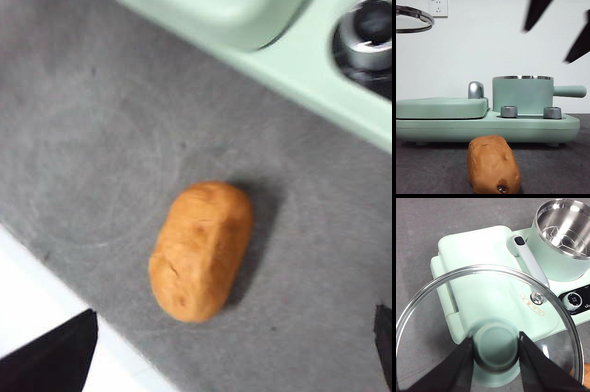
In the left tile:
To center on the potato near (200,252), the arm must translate left.
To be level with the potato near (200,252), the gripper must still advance 12 cm.
